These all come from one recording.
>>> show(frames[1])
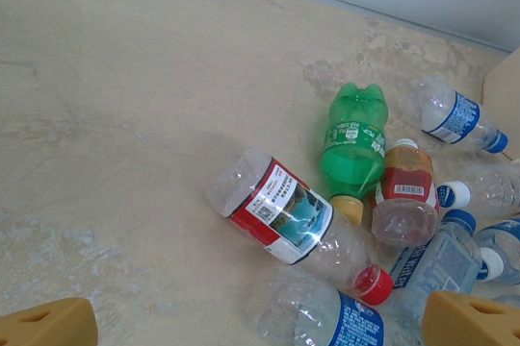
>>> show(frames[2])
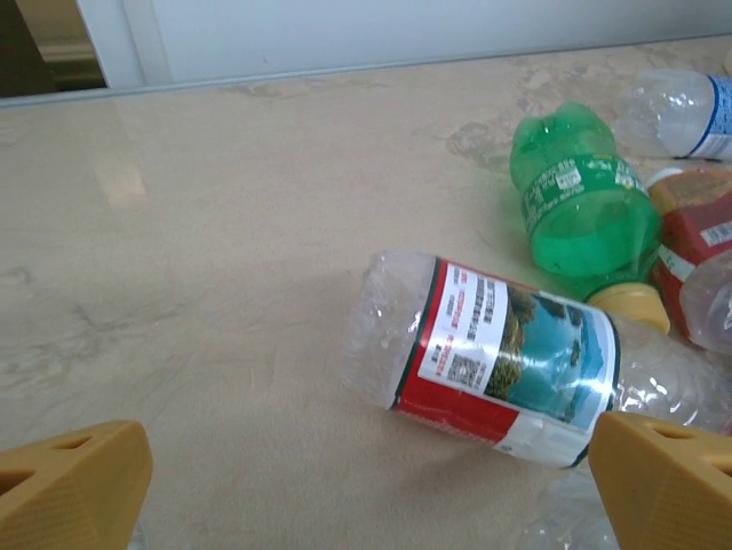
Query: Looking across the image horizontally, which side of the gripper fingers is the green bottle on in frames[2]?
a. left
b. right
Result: b.
